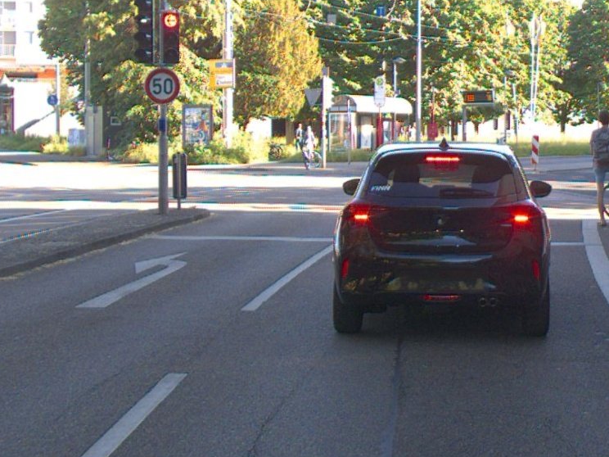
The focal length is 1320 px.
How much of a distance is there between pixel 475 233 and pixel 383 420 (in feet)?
9.16

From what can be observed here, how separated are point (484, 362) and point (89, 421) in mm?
2998

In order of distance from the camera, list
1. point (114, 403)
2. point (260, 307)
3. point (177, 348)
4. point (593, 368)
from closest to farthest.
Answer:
point (114, 403), point (593, 368), point (177, 348), point (260, 307)

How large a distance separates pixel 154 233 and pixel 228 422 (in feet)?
40.3

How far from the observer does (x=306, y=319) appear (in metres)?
11.1

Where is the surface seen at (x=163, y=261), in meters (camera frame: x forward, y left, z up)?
(15.87, 1.63, -0.36)

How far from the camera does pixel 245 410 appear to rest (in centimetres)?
765

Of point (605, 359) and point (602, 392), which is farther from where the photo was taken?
point (605, 359)

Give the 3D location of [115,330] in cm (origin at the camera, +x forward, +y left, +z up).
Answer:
(1065, 146, -75)

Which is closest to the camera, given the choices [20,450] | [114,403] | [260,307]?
[20,450]

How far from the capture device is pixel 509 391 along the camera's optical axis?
814cm

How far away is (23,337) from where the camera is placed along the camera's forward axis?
10.2m

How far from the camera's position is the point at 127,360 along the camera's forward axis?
9.25 meters

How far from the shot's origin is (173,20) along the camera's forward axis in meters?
64.1

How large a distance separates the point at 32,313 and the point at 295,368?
346 centimetres

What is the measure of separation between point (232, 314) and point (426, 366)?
2.91 m

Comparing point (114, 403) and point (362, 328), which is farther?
point (362, 328)

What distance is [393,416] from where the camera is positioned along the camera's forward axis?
7.39 m

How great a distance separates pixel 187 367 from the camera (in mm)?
9022

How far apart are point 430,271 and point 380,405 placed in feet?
7.06

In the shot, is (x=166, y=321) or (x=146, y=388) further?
(x=166, y=321)

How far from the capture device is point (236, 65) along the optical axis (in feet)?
196

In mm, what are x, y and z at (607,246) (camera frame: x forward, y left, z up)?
(17646, -4092, -256)
